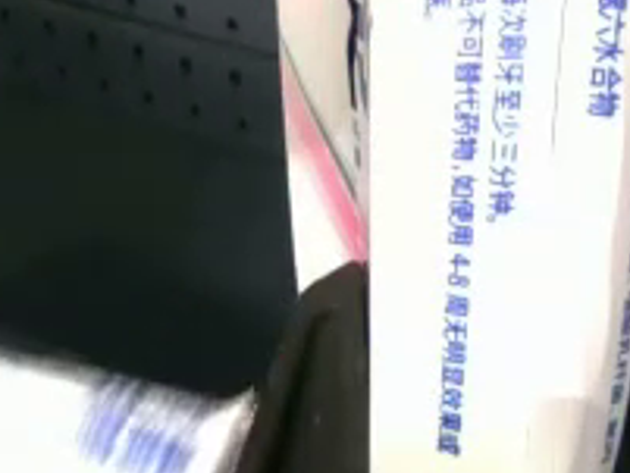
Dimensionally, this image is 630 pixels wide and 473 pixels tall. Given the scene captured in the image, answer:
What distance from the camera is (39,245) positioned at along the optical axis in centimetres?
44.4

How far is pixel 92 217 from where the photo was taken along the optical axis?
455mm

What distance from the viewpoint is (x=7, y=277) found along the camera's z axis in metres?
0.431

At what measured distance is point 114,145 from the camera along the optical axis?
48.6 centimetres
